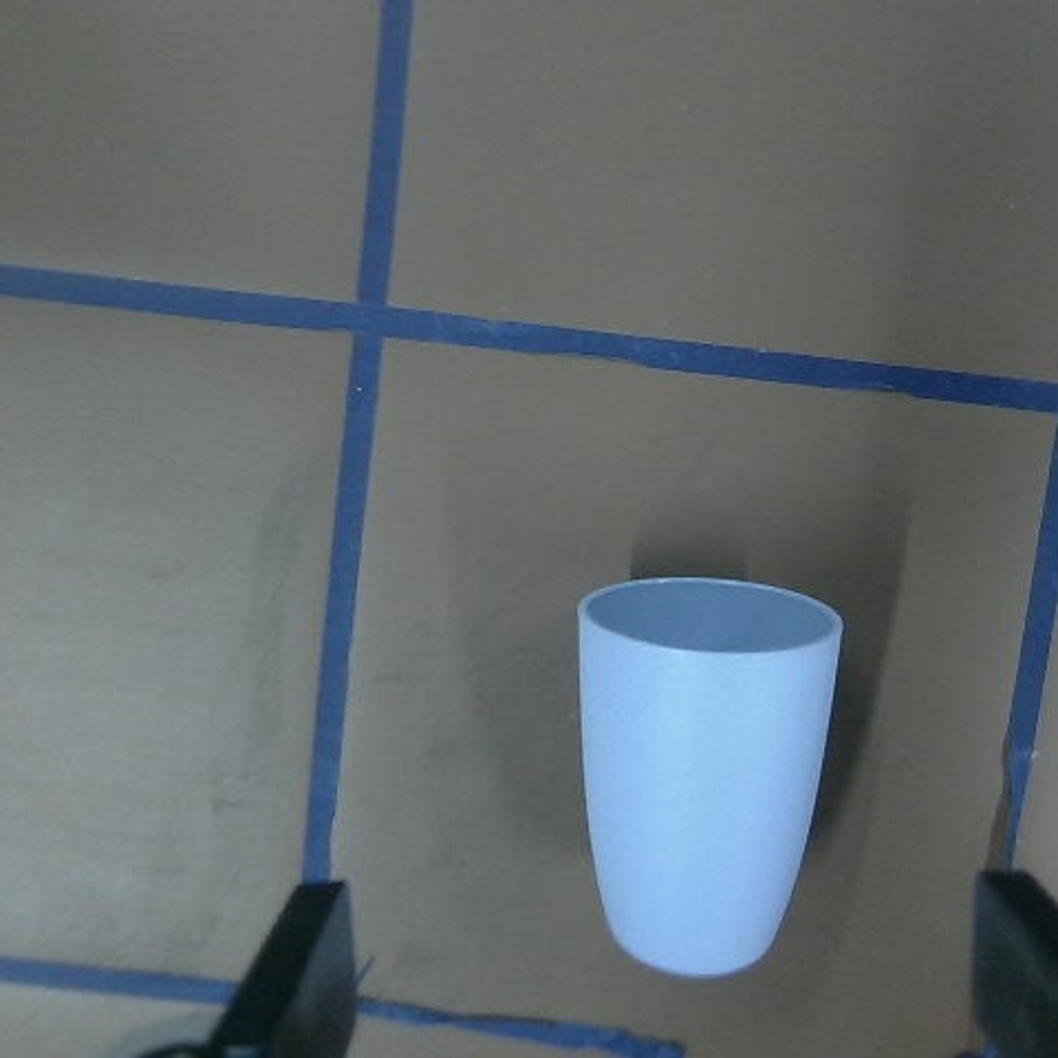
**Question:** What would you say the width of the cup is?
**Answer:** 6.8 cm

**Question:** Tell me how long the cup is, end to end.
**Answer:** 12.2 cm

